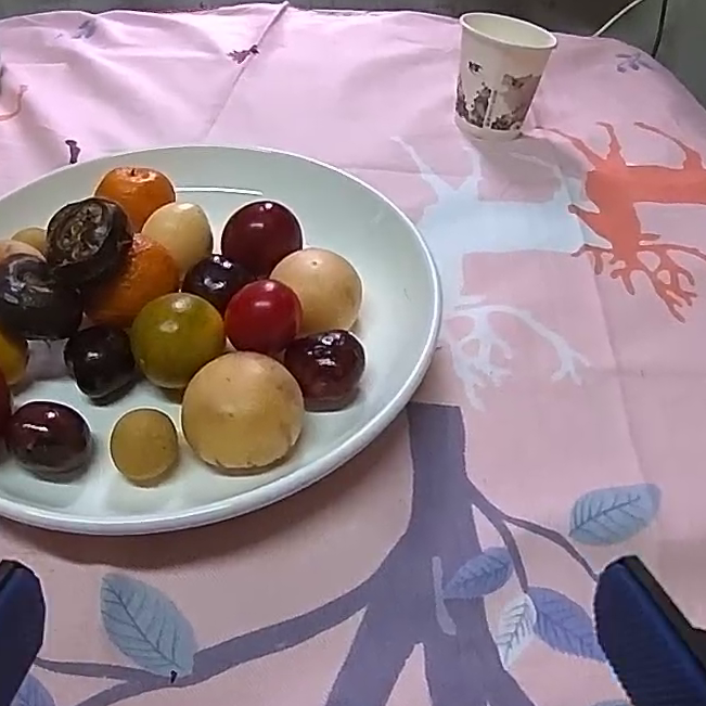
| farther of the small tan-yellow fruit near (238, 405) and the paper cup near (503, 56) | The paper cup |
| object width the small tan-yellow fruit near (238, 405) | 0.045 metres |
